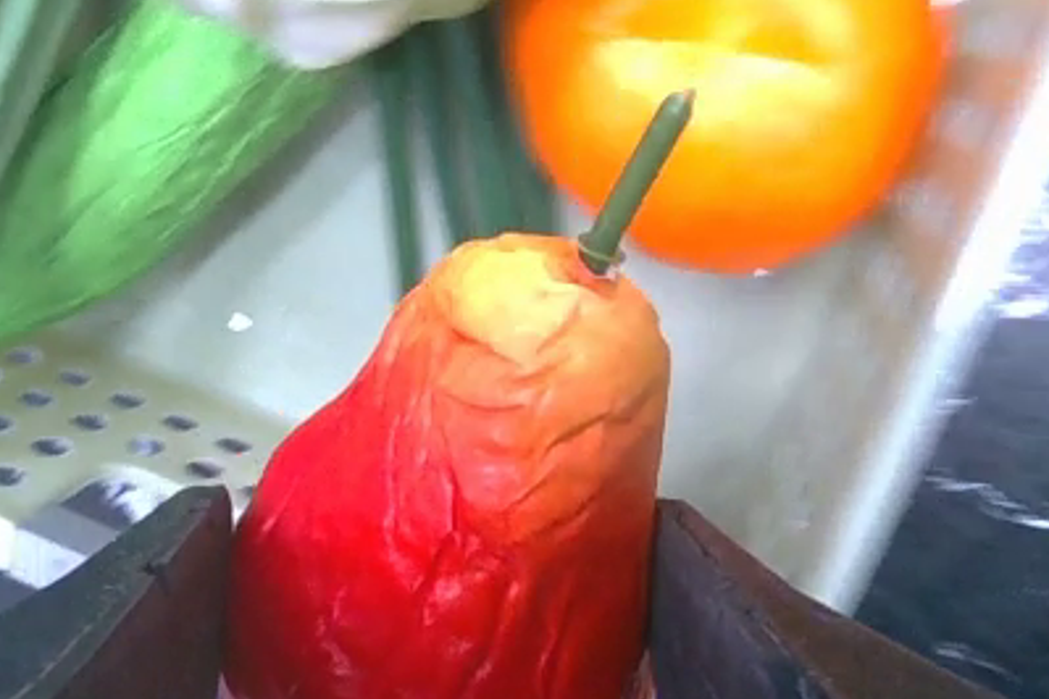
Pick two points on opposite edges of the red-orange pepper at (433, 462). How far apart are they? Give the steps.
Real span ≈ 4.5 cm
Endpoints: (275, 453), (655, 477)
Apparent span = sqrt((655 - 275)^2 + (477 - 453)^2) = 381 px
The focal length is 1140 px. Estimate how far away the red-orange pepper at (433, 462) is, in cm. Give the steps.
Distance from the camera = focal length * real span / apparent span = 1140 * 4.5 / 381 = 13.5 cm
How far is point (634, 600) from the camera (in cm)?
13.3
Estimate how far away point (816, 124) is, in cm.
18.5
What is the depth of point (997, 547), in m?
0.25
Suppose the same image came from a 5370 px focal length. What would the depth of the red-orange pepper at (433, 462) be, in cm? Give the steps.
Distance from the camera = focal length * real span / apparent span = 5370 * 4.5 / 381 = 63.4 cm
